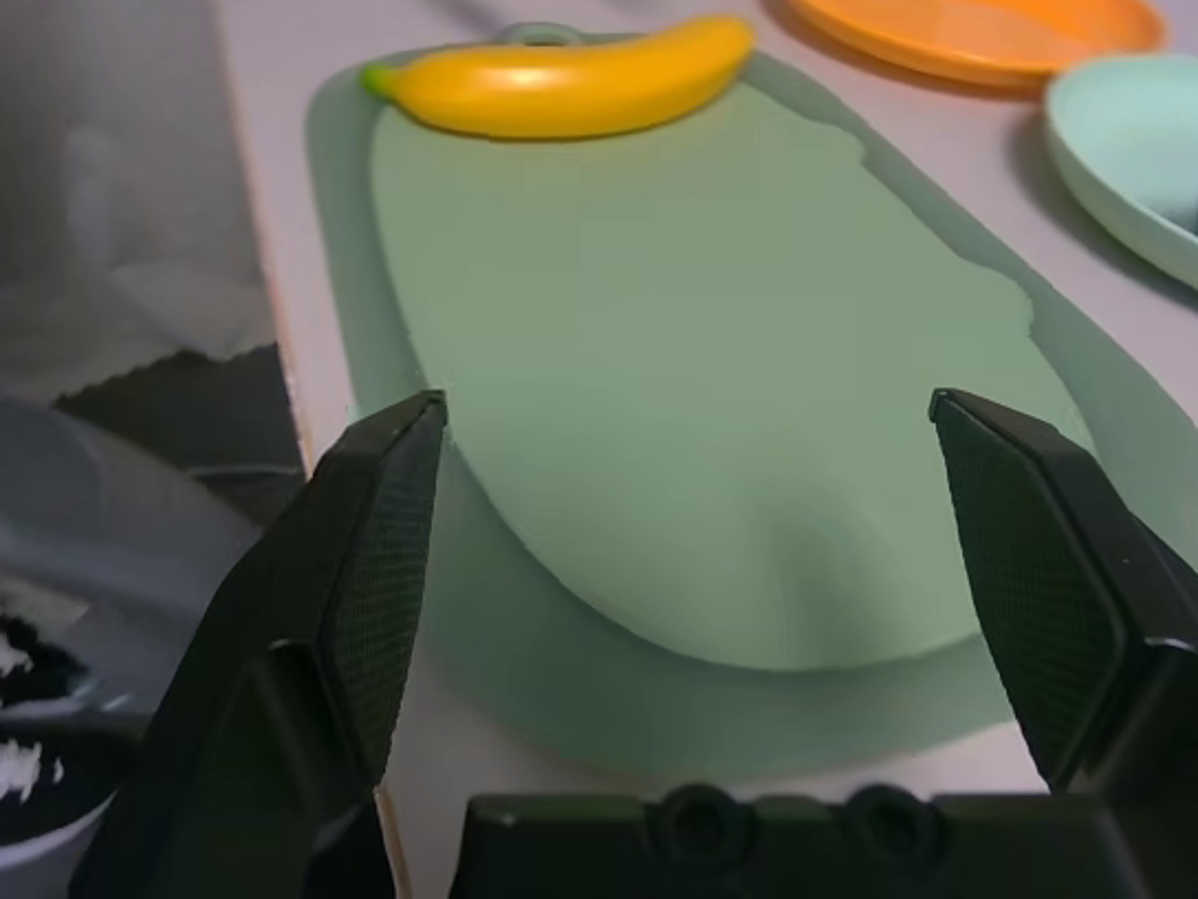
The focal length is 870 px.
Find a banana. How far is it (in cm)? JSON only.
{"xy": [597, 89], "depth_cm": 31.4}
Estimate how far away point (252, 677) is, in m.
0.077
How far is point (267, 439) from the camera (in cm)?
138.3
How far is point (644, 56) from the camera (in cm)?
32.4
